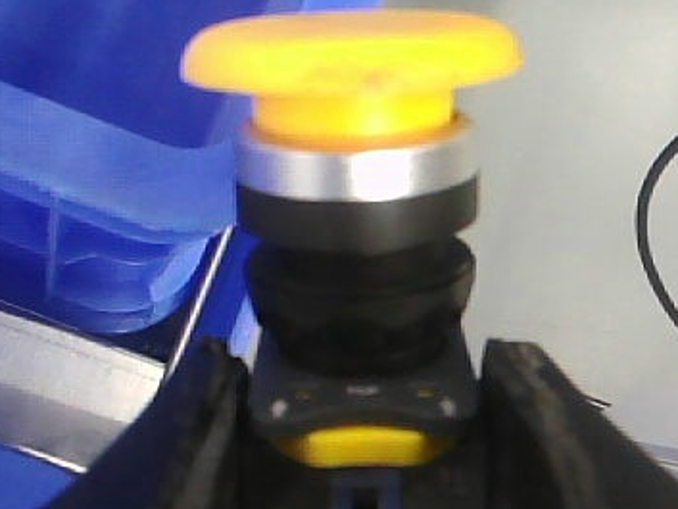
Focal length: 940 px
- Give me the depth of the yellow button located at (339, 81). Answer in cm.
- 9.7 centimetres
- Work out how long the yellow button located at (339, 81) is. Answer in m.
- 0.034 metres
